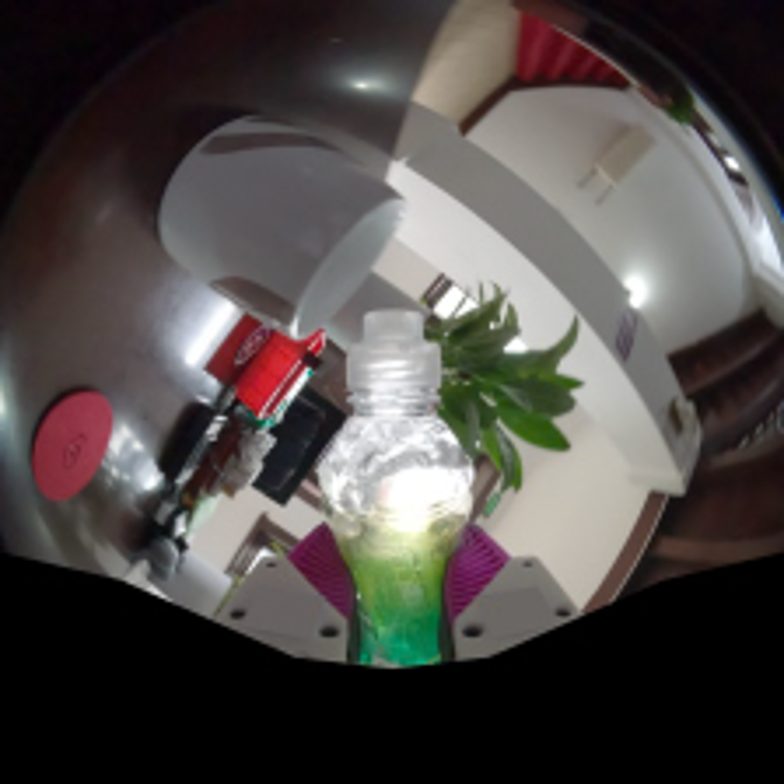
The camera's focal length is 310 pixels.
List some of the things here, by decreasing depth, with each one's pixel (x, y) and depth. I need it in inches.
green leafy plant: [456, 323]; 22.6 in
red box: [278, 362]; 14.1 in

